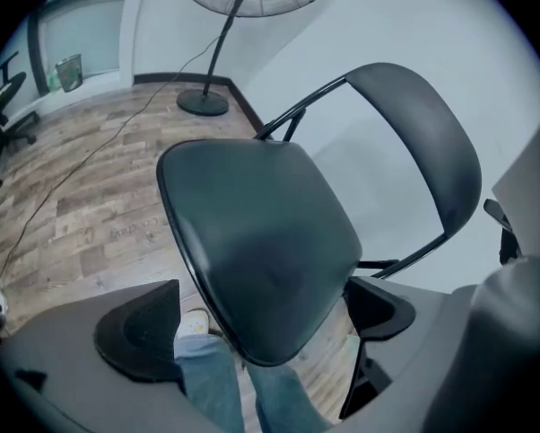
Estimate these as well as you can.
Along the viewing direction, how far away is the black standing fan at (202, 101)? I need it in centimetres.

77.0 cm.

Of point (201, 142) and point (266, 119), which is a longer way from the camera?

Point (266, 119).

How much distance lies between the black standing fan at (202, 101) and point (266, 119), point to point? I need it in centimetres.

51.3 cm.

